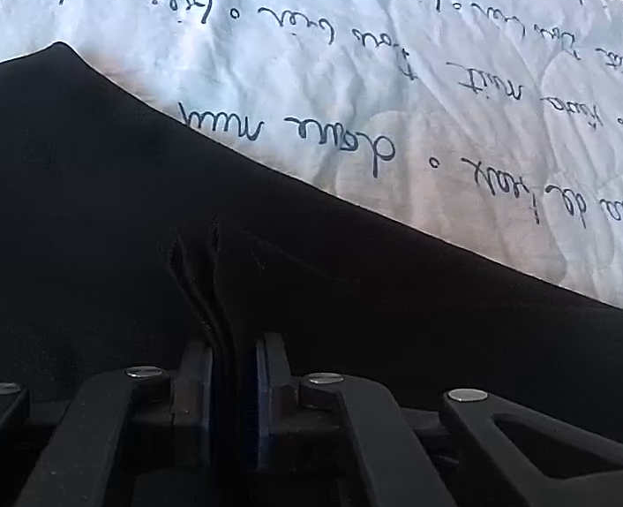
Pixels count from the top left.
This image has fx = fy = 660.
The spot at <437, 215> and the spot at <198, 145>: which is further from the camera? the spot at <437, 215>
Is the camera more than 10 cm away from the spot at <403, 239>? yes
How far does the spot at <301, 135> lie from the point of view of this shot (cm)? roughly 24.5 cm
Distance from camera: which is greater, the spot at <47, 71> or the spot at <10, 260>? the spot at <47, 71>
Tell me the distance from the viewpoint to the spot at <583, 141>. I need it in cm. roughly 31.8 cm
So how far is the spot at <583, 141> from the spot at <198, 145> (cm)? roughly 21.0 cm
